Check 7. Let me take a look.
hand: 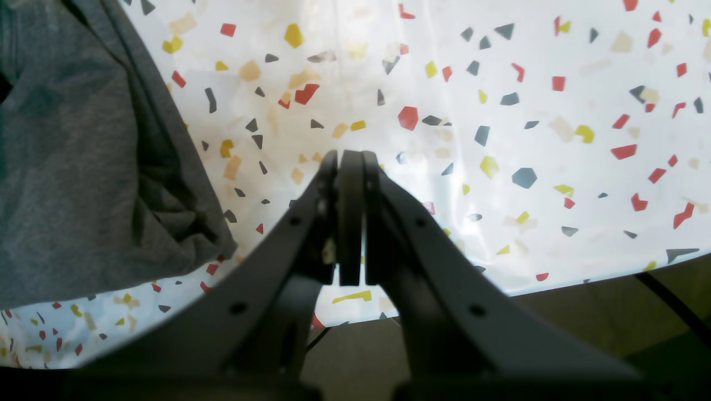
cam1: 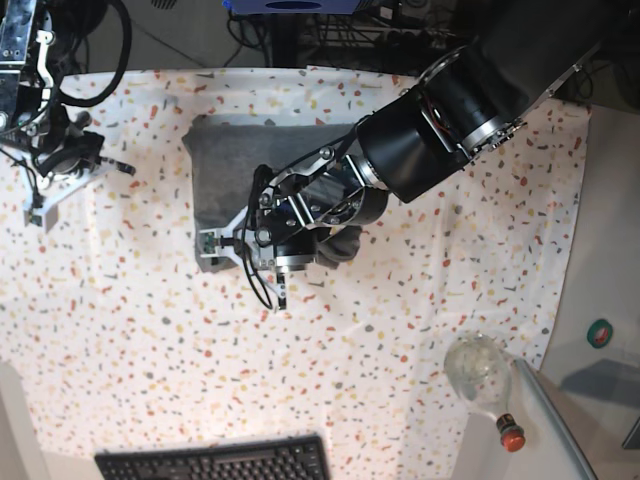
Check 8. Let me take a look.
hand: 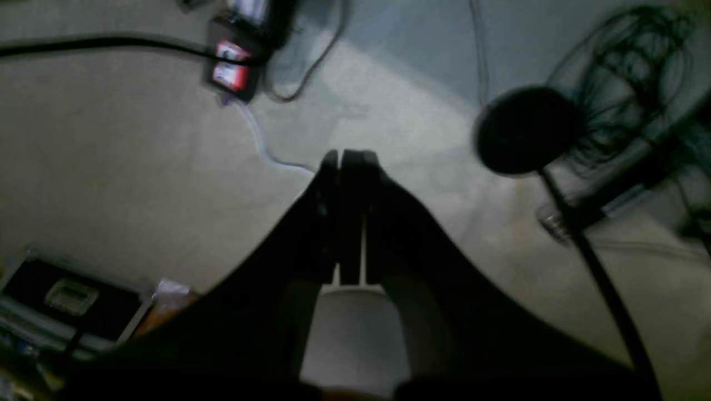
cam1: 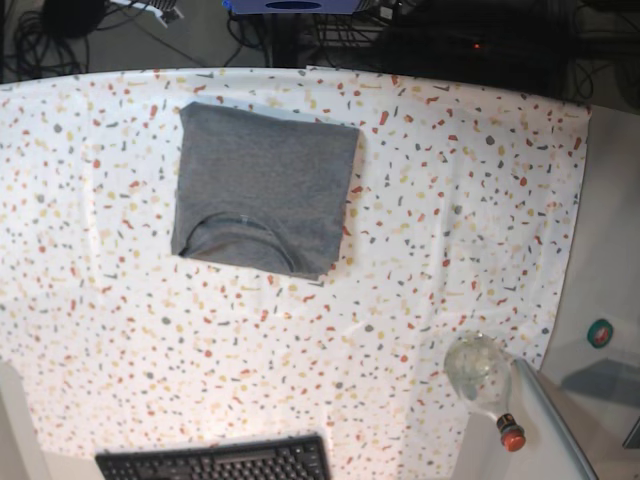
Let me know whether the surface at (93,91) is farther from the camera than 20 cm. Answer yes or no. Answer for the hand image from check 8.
yes
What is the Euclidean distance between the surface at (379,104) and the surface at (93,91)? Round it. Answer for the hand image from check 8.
31 cm
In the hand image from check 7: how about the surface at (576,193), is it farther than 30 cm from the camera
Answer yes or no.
no
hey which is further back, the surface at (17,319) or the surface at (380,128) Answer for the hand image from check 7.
the surface at (17,319)
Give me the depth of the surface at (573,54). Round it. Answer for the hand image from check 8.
26 cm
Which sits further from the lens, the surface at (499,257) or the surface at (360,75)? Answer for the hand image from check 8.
the surface at (499,257)
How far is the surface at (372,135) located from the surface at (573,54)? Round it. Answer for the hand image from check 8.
19 cm
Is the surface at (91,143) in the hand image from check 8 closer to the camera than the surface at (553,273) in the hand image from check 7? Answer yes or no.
no
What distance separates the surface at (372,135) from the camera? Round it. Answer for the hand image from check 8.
32 cm
